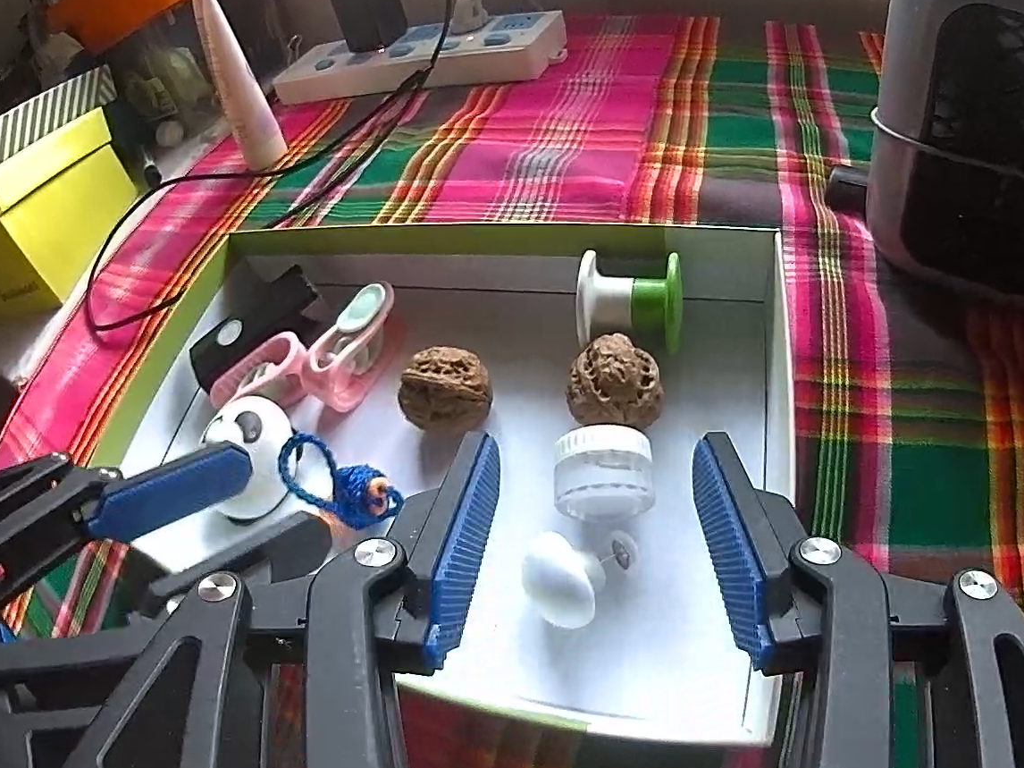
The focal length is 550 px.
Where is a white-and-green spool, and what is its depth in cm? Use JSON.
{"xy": [632, 295], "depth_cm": 17.0}
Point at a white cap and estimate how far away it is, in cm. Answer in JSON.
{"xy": [602, 474], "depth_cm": 13.4}
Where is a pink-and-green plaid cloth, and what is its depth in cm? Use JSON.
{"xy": [998, 425], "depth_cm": 14.5}
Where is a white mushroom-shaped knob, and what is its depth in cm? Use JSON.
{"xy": [565, 577], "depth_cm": 11.9}
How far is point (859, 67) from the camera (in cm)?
31.6
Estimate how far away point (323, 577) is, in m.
0.069
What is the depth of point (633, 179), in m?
0.247
